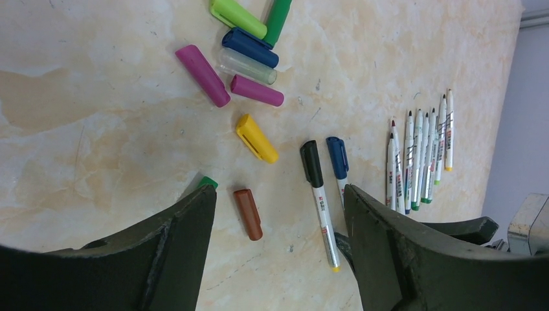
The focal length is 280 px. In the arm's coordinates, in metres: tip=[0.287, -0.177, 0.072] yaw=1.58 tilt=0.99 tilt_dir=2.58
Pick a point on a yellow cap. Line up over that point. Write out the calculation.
Yellow cap: at (248, 131)
Going straight down, the gripper lands at: (224, 177)
Error right in the image ~ 0.013 m
Error up in the image ~ 0.033 m
Image right, in the arm's axes = (cos(yaw), sin(yaw)) = (cos(1.58), sin(1.58)) = (-0.009, 1.000)
Image up, in the arm's axes = (-sin(yaw), cos(yaw)) = (-1.000, -0.009)
Move = error right * image right + error up * image up = 0.013 * (-0.009, 1.000) + 0.033 * (-1.000, -0.009) = (-0.033, 0.013) m
New position = tip + move = (0.287, -0.177) + (-0.033, 0.013) = (0.254, -0.164) m
Length of the move = sqrt((-0.033)**2 + 0.013**2) = 0.035 m
Already lined up (within 0.02 m)? 0.035 >= 0.02, so no
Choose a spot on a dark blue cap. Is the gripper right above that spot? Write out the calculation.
Dark blue cap: at (336, 145)
Going straight down, the gripper lands at: (224, 177)
Error right in the image ~ 0.107 m
Error up in the image ~ 0.020 m
Image right, in the arm's axes = (cos(yaw), sin(yaw)) = (cos(1.58), sin(1.58)) = (-0.009, 1.000)
Image up, in the arm's axes = (-sin(yaw), cos(yaw)) = (-1.000, -0.009)
Move = error right * image right + error up * image up = 0.107 * (-0.009, 1.000) + 0.020 * (-1.000, -0.009) = (-0.021, 0.107) m
New position = tip + move = (0.287, -0.177) + (-0.021, 0.107) = (0.266, -0.070) m
Length of the move = sqrt((-0.021)**2 + 0.107**2) = 0.109 m
Lined up (within 0.02 m)? 0.109 >= 0.02, so no
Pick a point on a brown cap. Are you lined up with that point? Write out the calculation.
Brown cap: at (243, 194)
Going straight down, the gripper lands at: (224, 177)
Error right in the image ~ 0.010 m
Error up in the image ~ -0.012 m
Image right, in the arm's axes = (cos(yaw), sin(yaw)) = (cos(1.58), sin(1.58)) = (-0.009, 1.000)
Image up, in the arm's axes = (-sin(yaw), cos(yaw)) = (-1.000, -0.009)
Move = error right * image right + error up * image up = 0.010 * (-0.009, 1.000) + (-0.012) * (-1.000, -0.009) = (0.012, 0.010) m
New position = tip + move = (0.287, -0.177) + (0.012, 0.010) = (0.299, -0.167) m
Length of the move = sqrt(0.012**2 + 0.010**2) = 0.016 m
Lined up (within 0.02 m)? 0.016 < 0.02, so yes
